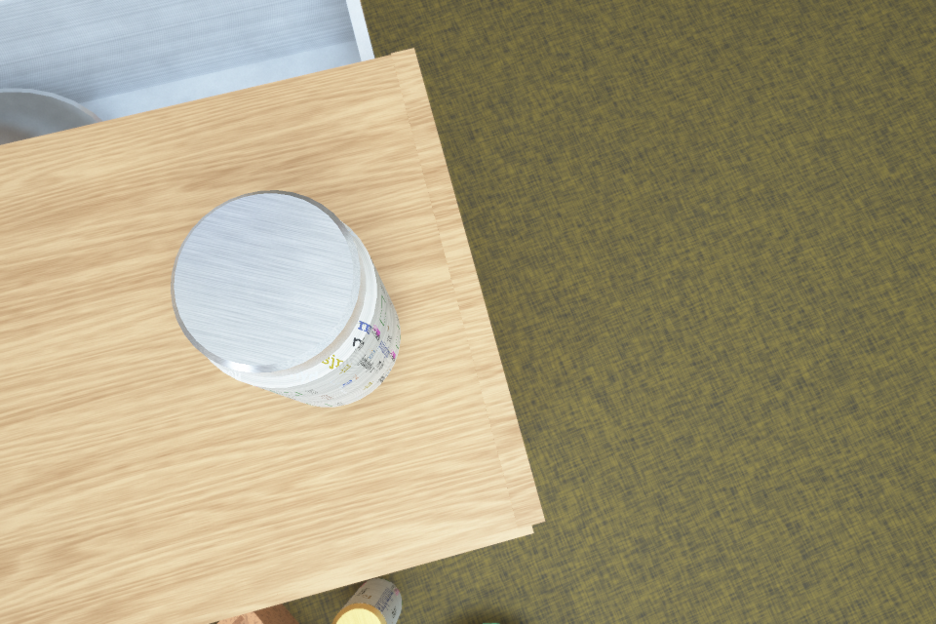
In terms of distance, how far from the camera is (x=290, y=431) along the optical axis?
0.293 m

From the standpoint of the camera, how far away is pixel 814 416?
75.5 centimetres

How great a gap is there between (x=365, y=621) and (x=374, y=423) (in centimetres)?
37.1

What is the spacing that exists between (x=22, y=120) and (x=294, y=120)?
0.269m

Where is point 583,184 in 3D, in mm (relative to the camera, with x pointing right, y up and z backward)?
(147, 162, -821)

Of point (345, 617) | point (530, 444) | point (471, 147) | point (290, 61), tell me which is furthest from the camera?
point (471, 147)

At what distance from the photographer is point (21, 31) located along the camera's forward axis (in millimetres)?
415

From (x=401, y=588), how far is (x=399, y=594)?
12 millimetres

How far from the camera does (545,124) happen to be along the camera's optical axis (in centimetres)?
84.0

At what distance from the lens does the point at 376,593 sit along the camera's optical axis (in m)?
0.638

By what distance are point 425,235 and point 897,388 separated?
2.316ft

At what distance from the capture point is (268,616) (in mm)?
657

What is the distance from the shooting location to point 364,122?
32.7cm

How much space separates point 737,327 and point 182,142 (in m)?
0.662

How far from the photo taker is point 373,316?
0.218m

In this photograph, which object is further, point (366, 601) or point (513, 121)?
point (513, 121)

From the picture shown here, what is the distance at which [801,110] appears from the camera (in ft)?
2.769

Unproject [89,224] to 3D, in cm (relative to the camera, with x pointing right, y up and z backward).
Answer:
(-18.5, 4.3, -31.5)

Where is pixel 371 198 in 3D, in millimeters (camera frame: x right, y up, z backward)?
(-47, 56, -318)

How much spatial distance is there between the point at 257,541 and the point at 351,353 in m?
0.122

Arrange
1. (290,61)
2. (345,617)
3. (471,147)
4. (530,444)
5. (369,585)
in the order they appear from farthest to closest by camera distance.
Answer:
1. (471,147)
2. (530,444)
3. (369,585)
4. (345,617)
5. (290,61)

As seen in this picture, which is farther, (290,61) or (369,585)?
(369,585)
